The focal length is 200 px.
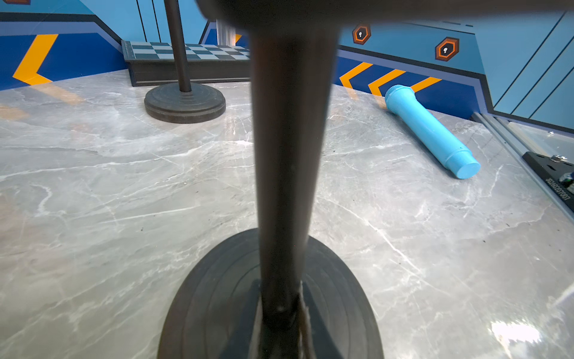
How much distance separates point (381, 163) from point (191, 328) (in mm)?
254

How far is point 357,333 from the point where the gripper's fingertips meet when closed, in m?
0.04

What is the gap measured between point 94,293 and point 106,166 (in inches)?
4.80

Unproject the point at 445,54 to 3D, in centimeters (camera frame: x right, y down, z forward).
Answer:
(38.7, -26.7, 47.2)

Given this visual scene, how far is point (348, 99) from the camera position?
17.58 inches

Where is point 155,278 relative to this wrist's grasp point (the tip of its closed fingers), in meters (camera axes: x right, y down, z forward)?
(-0.078, 0.010, 0.030)

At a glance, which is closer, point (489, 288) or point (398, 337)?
point (398, 337)

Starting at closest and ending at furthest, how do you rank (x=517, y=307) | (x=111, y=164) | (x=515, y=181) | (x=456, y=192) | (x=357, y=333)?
(x=357, y=333) < (x=517, y=307) < (x=111, y=164) < (x=456, y=192) < (x=515, y=181)

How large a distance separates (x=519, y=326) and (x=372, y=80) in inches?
21.81

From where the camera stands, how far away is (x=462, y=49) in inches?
17.97

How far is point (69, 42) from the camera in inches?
13.69

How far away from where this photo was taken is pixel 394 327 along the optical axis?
122 mm

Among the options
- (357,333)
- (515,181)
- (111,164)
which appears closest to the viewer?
(357,333)

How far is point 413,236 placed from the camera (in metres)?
0.18

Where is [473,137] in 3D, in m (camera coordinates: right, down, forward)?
(0.357, -0.067, 0.371)

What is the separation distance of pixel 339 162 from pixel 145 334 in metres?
0.23

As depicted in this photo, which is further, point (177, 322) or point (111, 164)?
point (111, 164)

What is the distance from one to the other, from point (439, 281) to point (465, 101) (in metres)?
0.54

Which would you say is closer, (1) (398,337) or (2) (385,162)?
(1) (398,337)

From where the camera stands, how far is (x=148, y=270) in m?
0.13

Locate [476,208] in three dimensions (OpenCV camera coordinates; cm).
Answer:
(21.4, 3.3, 21.9)

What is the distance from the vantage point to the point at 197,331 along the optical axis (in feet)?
0.31

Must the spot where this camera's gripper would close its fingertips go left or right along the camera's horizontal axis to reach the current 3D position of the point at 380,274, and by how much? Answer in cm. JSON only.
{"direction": "right", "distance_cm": 7.3}

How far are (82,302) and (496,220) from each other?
349 mm

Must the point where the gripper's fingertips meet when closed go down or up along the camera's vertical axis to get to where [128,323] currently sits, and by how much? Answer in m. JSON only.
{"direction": "down", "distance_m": 0.024}

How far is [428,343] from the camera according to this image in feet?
0.39

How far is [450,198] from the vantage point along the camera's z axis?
22.6 centimetres
